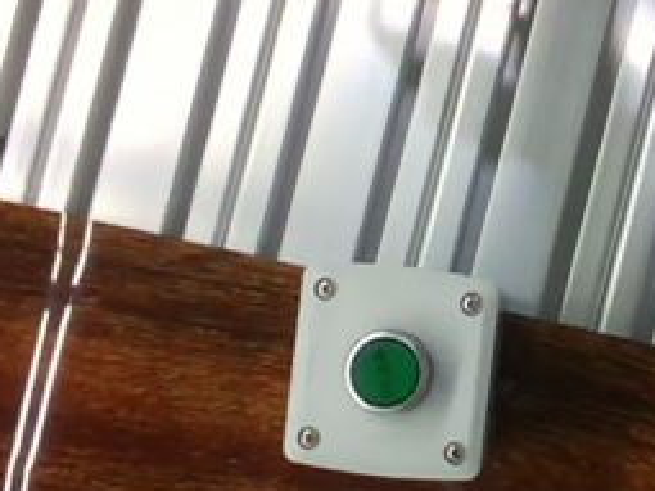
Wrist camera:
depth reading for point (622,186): 47 cm
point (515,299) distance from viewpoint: 48 cm
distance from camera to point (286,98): 50 cm
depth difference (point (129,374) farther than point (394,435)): 9 cm
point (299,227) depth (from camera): 49 cm
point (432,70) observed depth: 49 cm
